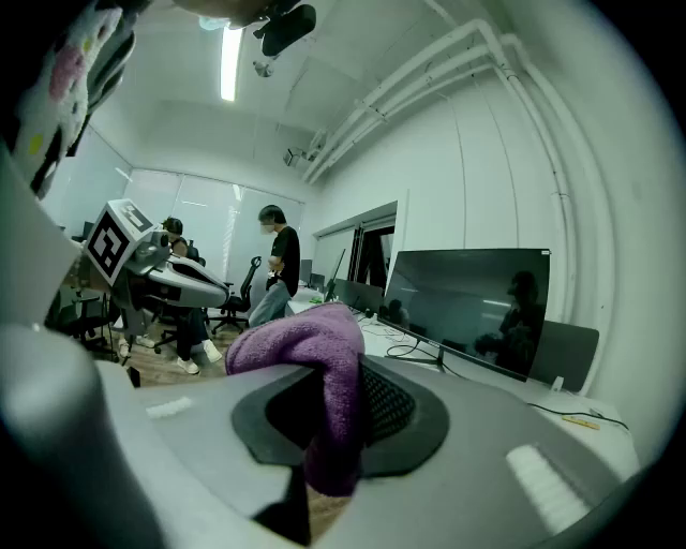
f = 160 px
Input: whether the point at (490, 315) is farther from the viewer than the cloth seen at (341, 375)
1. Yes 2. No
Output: 1.
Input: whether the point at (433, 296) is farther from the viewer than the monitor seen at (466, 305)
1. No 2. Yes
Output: 2.
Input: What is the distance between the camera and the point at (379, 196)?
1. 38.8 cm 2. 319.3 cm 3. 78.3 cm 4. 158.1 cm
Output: 4.
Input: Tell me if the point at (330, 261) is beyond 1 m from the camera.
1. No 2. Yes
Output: 2.
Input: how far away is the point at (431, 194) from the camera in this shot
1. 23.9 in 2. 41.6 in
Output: 2.
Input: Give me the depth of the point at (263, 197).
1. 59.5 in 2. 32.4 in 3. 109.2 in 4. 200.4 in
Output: 3.
